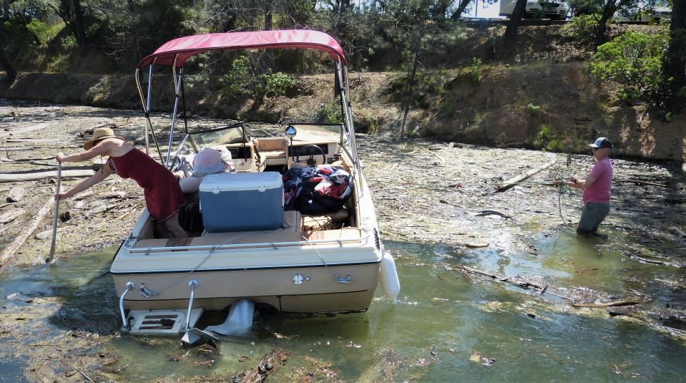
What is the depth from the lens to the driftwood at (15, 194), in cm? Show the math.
Edges: (7, 195), (23, 195)
True size across the line of sight: about 27.2 cm
Size in pixels = 23 - 7 = 16 px
Focal length: about 520 px
Depth = focal length * true size / size in pixels = 520 * 27.2 / 16 = 884.0 cm
